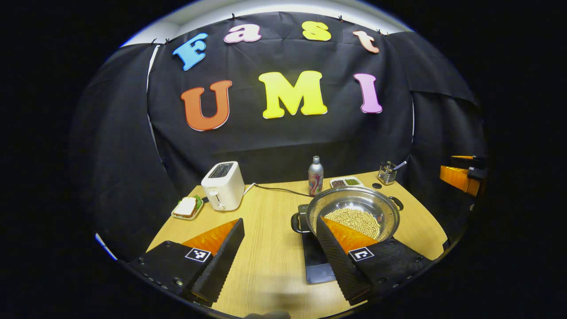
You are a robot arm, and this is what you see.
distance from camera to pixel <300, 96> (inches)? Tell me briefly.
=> Relative to the camera, pixel <300, 96> sits at a depth of 26.6 inches.
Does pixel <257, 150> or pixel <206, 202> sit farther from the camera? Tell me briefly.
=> When pixel <257, 150> and pixel <206, 202> are compared by camera distance, the farther is pixel <257, 150>.
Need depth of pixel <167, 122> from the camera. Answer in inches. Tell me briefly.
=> Pixel <167, 122> appears at a camera distance of 24.7 inches.
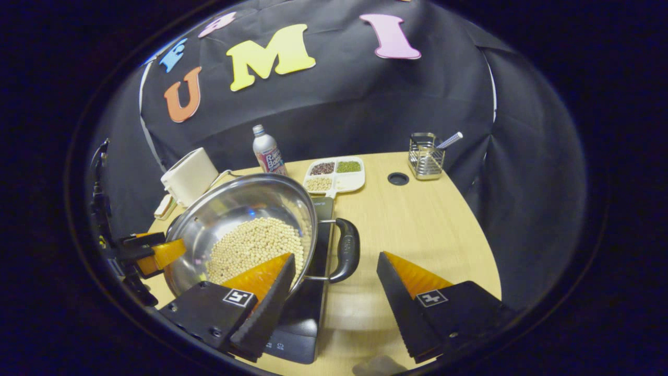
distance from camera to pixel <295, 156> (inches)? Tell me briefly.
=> Relative to the camera, pixel <295, 156> sits at a depth of 26.8 inches.
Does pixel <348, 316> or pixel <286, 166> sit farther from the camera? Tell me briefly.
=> When pixel <348, 316> and pixel <286, 166> are compared by camera distance, the farther is pixel <286, 166>.
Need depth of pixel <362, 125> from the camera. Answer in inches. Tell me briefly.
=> Pixel <362, 125> appears at a camera distance of 22.3 inches.
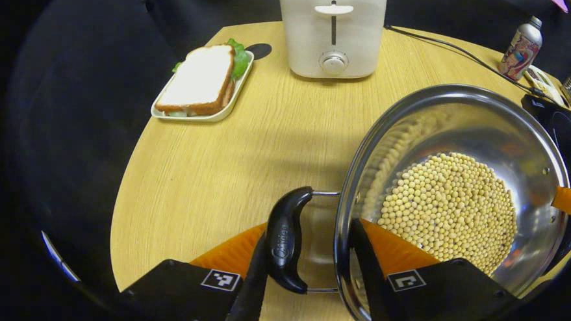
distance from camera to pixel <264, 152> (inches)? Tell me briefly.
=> Relative to the camera, pixel <264, 152> sits at a depth of 8.7 inches.
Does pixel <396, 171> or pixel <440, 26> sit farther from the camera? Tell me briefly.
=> When pixel <396, 171> and pixel <440, 26> are compared by camera distance, the farther is pixel <440, 26>.
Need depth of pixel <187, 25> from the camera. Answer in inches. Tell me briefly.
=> Pixel <187, 25> appears at a camera distance of 16.5 inches.
